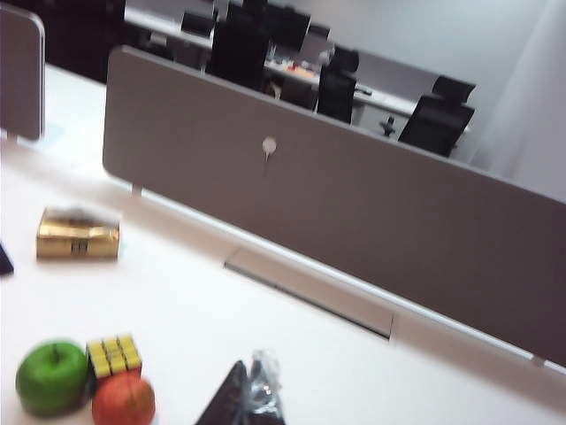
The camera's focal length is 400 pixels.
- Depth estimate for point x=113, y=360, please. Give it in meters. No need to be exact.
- 0.52 meters.
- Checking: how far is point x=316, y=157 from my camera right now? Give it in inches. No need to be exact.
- 33 inches.
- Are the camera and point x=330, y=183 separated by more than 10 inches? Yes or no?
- Yes.
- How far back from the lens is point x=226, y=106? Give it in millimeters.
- 851 millimeters.
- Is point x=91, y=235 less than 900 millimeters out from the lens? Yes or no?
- Yes.
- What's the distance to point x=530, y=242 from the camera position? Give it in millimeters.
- 759 millimeters.
